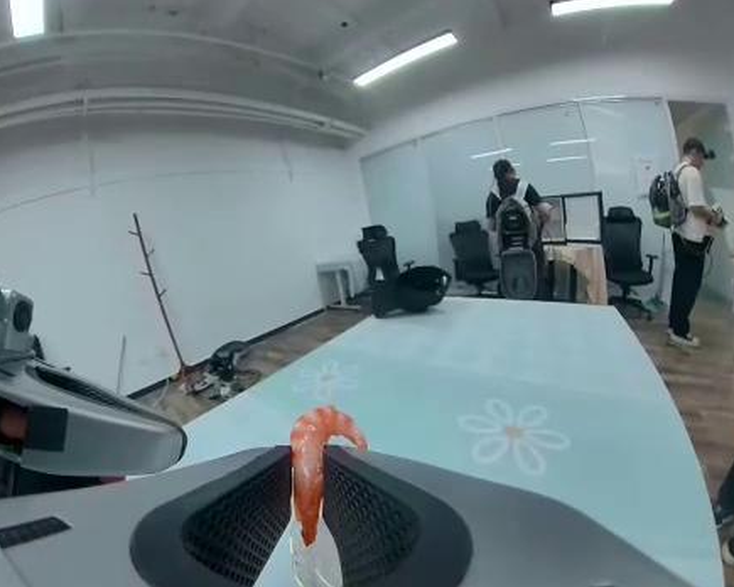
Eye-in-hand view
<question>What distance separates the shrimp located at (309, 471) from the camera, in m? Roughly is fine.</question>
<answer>approximately 0.09 m</answer>
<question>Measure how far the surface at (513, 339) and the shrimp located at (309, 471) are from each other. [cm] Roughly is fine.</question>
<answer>approximately 64 cm</answer>
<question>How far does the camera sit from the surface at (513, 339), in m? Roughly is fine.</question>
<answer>approximately 0.60 m</answer>
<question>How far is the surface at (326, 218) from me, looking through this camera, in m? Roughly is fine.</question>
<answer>approximately 3.76 m</answer>
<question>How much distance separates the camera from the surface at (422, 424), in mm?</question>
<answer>approximately 373 mm</answer>
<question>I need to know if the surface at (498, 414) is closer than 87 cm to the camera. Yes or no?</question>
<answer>yes</answer>
